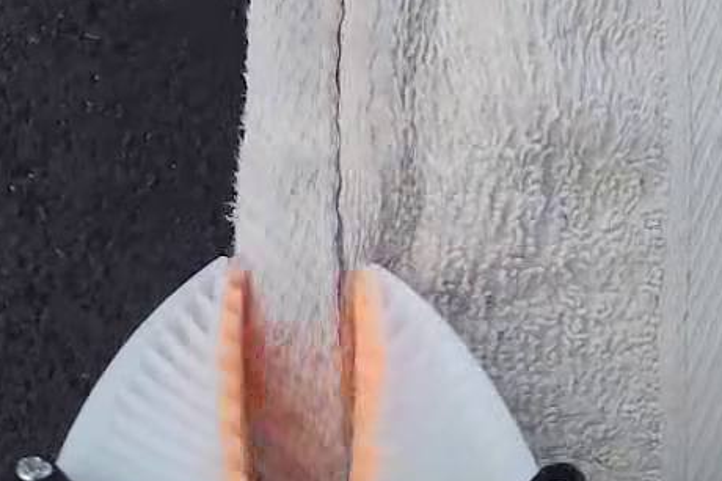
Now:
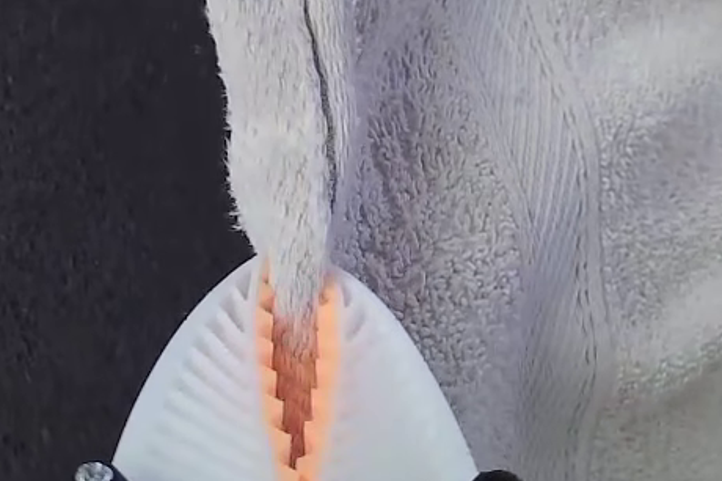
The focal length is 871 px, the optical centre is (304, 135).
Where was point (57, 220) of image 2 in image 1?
[156, 233]
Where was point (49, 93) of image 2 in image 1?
[158, 20]
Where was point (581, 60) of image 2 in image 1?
out of view
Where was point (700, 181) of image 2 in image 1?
out of view
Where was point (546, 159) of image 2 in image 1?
out of view
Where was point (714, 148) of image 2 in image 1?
out of view
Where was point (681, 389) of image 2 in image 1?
out of view
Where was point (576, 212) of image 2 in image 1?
out of view
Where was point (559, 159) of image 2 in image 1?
out of view
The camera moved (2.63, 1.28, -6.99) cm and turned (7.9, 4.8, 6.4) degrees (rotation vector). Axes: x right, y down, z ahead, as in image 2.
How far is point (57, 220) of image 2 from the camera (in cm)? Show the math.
In image 1: (156, 233)
Lens distortion: too large to triangulate
Estimated depth ~ 17.9 cm
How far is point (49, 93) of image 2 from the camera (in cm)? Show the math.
In image 1: (158, 20)
Lens distortion: too large to triangulate
Estimated depth ~ 19.0 cm
